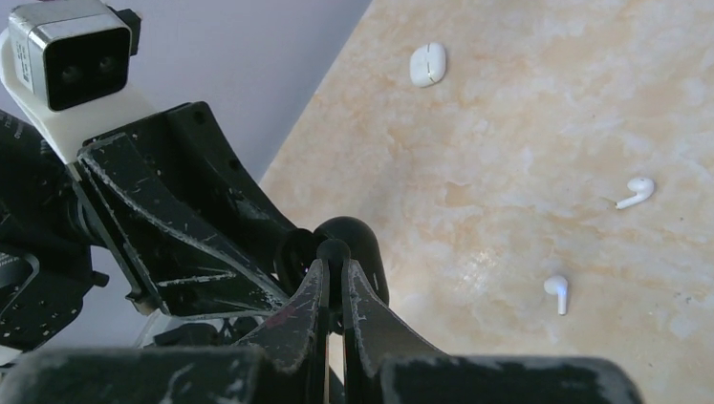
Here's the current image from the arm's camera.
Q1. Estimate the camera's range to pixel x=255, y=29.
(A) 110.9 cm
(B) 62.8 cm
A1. (B) 62.8 cm

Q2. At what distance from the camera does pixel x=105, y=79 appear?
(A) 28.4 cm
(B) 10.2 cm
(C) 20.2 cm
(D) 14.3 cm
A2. (C) 20.2 cm

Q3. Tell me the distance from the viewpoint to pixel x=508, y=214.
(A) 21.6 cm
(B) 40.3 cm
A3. (B) 40.3 cm

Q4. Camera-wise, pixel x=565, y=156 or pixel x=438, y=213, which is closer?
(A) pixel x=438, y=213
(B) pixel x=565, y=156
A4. (B) pixel x=565, y=156

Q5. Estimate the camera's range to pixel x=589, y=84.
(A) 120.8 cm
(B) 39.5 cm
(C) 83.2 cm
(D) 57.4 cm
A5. (B) 39.5 cm

